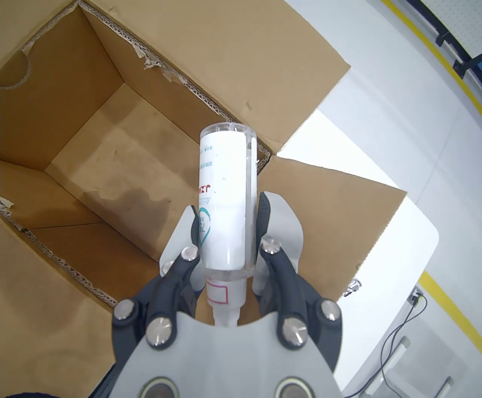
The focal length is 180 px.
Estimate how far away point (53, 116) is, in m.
0.256
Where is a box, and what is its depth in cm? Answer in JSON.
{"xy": [107, 101], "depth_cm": 32.5}
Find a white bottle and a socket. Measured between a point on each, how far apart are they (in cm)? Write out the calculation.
White bottle: at (228, 155), depth: about 10.2 cm
Socket: at (417, 292), depth: about 108.0 cm
Difference in the image plane: about 132.7 cm
Depth difference = 108.0 - 10.2 = 97.8 cm
Distance = sqrt(difference in the image plane^2 + depth difference^2) = sqrt(132.7^2 + 97.8^2) = 164.8 cm
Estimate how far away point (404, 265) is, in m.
0.397
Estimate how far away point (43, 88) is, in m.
0.218
